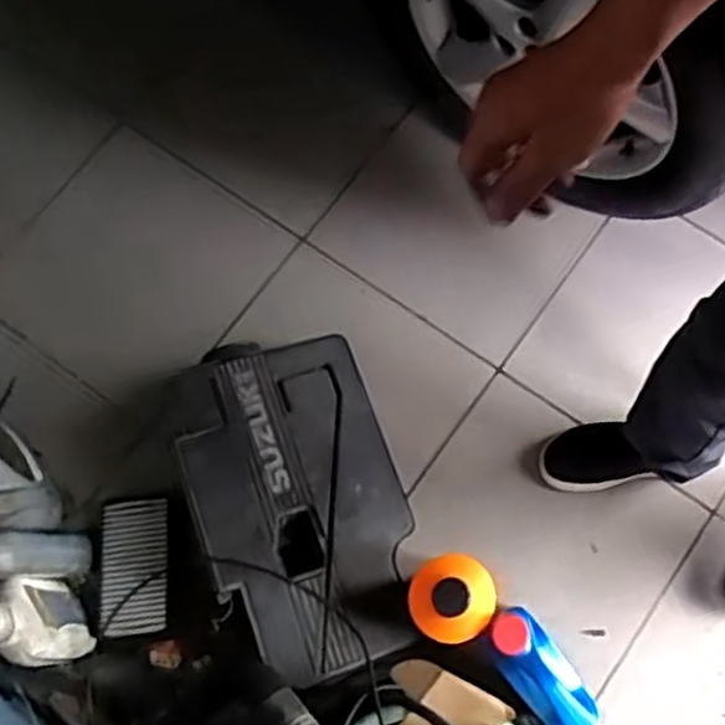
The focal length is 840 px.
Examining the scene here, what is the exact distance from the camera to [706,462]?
3.822 feet

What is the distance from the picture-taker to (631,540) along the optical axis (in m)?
1.26

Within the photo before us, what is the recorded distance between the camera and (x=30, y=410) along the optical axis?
1.40 meters

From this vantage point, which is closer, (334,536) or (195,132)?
(334,536)

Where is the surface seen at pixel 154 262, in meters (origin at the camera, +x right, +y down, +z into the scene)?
(-0.384, -0.186, 1.662)

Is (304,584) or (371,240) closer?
(304,584)

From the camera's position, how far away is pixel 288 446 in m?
1.25

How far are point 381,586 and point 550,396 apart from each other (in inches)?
16.33

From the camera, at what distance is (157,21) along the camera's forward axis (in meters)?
1.87

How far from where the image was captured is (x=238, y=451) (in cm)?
122.1

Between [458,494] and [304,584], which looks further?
[458,494]

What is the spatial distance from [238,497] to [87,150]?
841 mm

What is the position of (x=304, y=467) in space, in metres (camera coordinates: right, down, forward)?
(-0.080, 0.155, 1.249)

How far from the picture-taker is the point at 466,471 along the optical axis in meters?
1.31

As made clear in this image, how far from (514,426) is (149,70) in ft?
3.87

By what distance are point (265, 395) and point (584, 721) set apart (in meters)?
0.63

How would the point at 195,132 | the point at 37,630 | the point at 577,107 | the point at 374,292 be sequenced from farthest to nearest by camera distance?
the point at 195,132
the point at 374,292
the point at 37,630
the point at 577,107

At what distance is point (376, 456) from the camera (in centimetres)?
129.2

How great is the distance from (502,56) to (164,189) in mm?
774

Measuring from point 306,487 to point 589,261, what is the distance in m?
0.61

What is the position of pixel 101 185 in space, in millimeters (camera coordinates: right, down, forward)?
(-493, -338, 1713)

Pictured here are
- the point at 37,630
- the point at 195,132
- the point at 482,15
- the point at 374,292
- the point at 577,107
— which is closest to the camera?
the point at 577,107

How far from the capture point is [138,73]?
1931 mm
